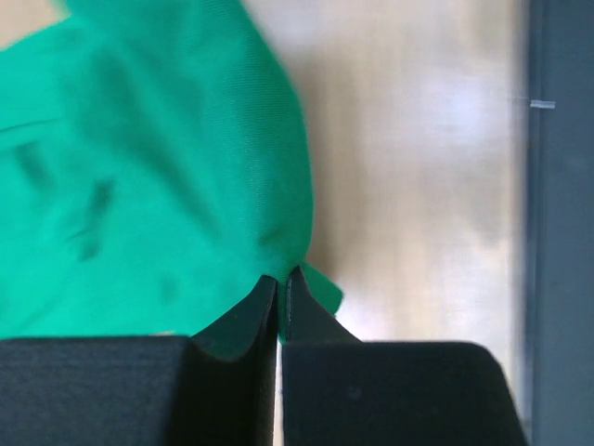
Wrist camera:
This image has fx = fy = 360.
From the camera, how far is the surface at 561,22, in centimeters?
19.6 centimeters.
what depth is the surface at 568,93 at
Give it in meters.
0.198 meters.
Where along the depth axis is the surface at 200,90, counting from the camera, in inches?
8.1 inches.
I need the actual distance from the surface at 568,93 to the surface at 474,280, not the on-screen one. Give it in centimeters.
11.5 centimeters.
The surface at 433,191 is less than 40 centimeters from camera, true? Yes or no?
Yes.
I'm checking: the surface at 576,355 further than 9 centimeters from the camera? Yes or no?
Yes.
